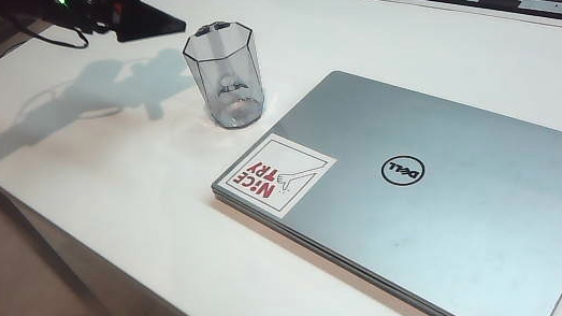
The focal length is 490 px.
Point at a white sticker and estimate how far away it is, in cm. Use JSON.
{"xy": [273, 178], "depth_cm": 50.1}
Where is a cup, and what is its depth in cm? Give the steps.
Position in the image: (220, 55)
Edges: (214, 23), (233, 127)
Size in the image = √((233 − 214)² + (127 − 23)²) = 106 px
Real size ≈ 12.0 cm
Depth = focal length × real size / size in the image = 490 × 12.0 / 106 = 55.5 cm
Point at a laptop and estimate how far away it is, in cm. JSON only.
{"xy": [466, 209], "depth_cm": 42.6}
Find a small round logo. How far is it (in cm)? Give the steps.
Position in the image: (402, 171)
Edges: (380, 170), (423, 170)
Size in the image = 423 − 380 = 43 px
Real size ≈ 4.0 cm
Depth = focal length × real size / size in the image = 490 × 4.0 / 43 = 45.6 cm
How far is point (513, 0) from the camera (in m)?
0.667
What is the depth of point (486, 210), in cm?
42.2
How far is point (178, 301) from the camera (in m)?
0.445
